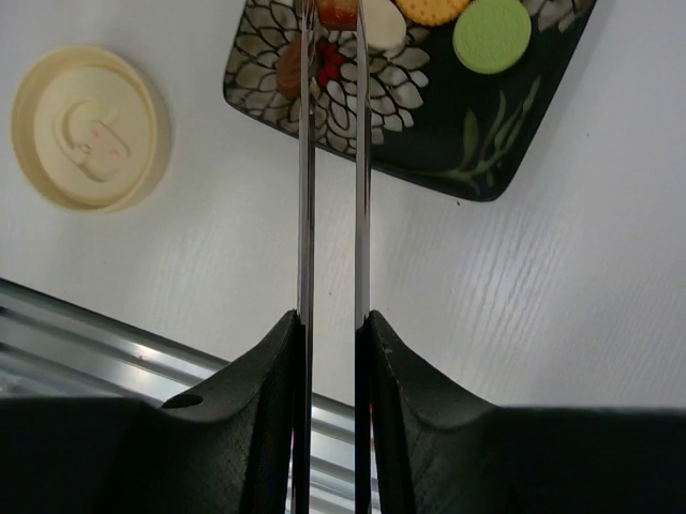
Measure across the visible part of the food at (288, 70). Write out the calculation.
True size: about 3.5 cm
Opposite edges: (288, 45), (288, 99)
Size in pixels = 99 - 45 = 54 px
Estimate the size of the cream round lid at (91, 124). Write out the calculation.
True size: about 11.3 cm
Opposite edges: (91, 47), (91, 209)
Size in pixels = 209 - 47 = 162 px
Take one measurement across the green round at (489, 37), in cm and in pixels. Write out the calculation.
True size: about 4.4 cm
Opposite edges: (453, 37), (530, 37)
Size in pixels = 530 - 453 = 77 px
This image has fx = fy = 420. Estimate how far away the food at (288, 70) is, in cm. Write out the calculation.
Depth = focal length * true size / size in pixels = 420 * 3.5 / 54 = 27.2 cm
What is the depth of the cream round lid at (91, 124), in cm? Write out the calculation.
Depth = focal length * true size / size in pixels = 420 * 11.3 / 162 = 29.3 cm
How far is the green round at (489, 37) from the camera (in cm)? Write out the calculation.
Depth = focal length * true size / size in pixels = 420 * 4.4 / 77 = 24.0 cm
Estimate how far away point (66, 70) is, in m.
0.298
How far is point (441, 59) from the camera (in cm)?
26.2
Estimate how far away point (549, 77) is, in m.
0.241
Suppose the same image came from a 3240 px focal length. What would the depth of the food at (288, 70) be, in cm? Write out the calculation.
Depth = focal length * true size / size in pixels = 3240 * 3.5 / 54 = 210.0 cm
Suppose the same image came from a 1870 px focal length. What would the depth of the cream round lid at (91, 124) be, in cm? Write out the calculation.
Depth = focal length * true size / size in pixels = 1870 * 11.3 / 162 = 130.4 cm
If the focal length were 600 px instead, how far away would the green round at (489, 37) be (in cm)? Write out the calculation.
Depth = focal length * true size / size in pixels = 600 * 4.4 / 77 = 34.3 cm
